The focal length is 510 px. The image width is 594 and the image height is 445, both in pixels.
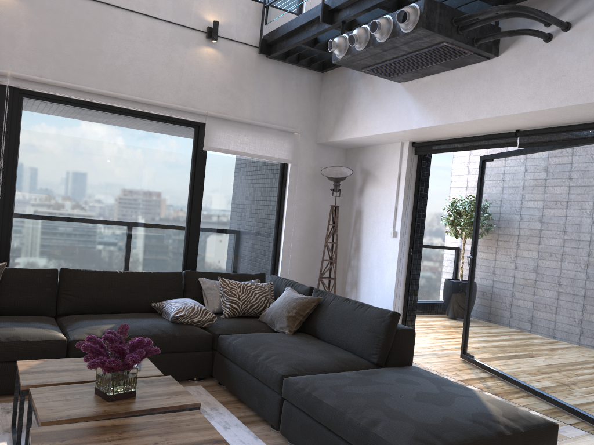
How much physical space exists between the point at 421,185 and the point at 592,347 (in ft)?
6.63

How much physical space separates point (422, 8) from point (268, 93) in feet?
7.28

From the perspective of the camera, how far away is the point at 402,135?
454 centimetres

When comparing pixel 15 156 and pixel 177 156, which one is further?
pixel 177 156

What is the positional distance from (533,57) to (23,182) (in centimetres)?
390

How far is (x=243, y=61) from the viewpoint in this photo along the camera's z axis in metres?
4.99

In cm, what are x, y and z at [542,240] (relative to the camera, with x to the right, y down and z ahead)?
(202, 9, 425)

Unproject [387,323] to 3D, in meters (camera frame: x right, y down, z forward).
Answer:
(0.58, 0.59, 3.27)

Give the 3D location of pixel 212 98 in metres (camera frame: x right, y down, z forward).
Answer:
(-0.80, -1.25, 4.85)

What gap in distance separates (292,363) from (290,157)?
2.74 meters

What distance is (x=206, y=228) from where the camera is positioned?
4.98m

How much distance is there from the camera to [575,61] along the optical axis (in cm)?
307

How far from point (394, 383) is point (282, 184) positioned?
2954mm

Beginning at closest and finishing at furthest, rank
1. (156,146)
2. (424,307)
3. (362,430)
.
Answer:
(362,430) → (156,146) → (424,307)

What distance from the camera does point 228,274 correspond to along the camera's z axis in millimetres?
4561

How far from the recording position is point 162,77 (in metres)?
4.59

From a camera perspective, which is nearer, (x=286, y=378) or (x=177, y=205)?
(x=286, y=378)

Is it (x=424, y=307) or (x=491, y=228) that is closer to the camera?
(x=491, y=228)

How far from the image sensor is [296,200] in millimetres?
5393

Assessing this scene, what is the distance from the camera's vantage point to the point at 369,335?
332cm

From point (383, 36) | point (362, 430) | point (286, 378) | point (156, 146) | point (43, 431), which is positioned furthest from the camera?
point (156, 146)

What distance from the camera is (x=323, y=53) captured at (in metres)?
4.81

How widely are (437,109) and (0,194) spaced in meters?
3.48
